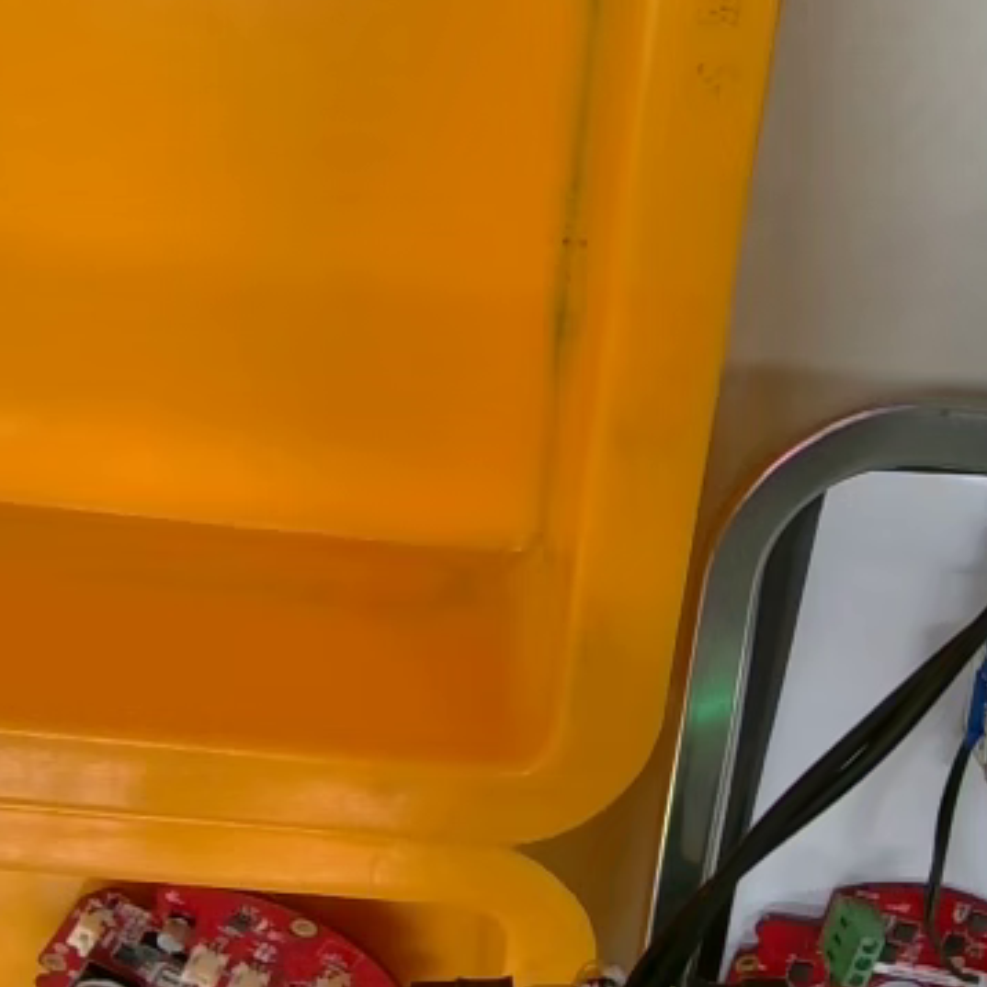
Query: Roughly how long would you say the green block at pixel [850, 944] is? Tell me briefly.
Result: It's about 2.1 cm long.
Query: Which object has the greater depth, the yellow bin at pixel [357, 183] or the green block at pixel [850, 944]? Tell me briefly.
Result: The green block is further away.
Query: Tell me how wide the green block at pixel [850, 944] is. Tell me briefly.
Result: Just about 1.4 cm.
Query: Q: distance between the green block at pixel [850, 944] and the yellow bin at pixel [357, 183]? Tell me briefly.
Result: ~20.4 cm
